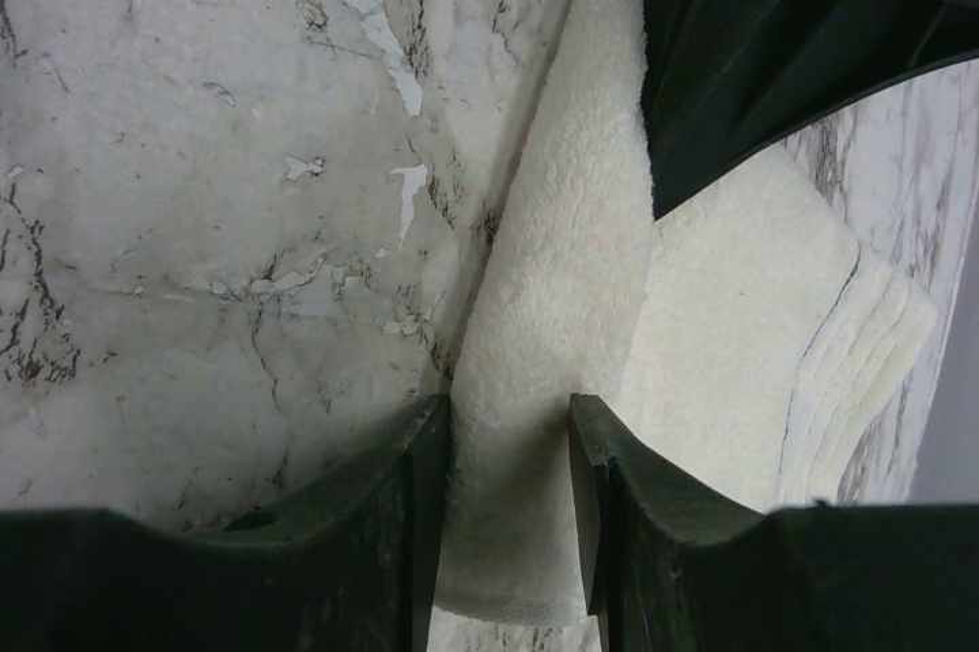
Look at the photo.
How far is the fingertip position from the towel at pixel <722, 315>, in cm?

10.2

